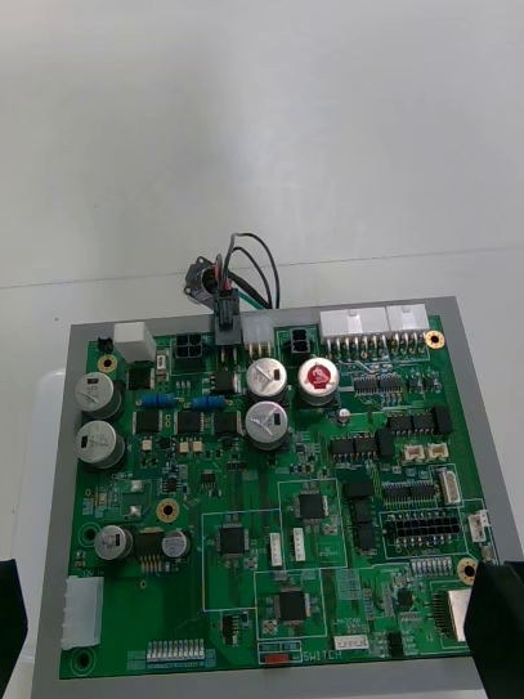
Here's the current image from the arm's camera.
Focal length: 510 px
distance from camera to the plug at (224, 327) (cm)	23.8
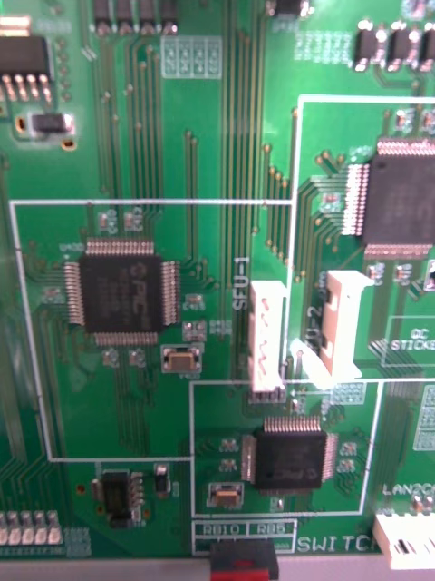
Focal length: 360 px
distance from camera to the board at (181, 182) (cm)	4.1
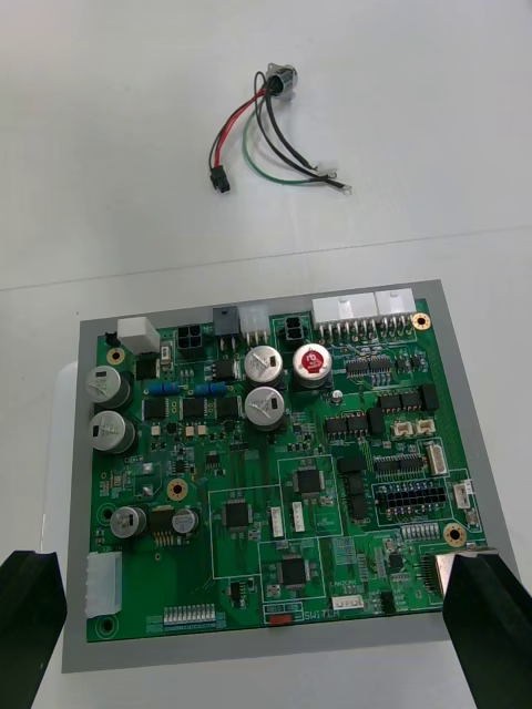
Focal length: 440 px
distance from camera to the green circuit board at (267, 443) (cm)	20.5
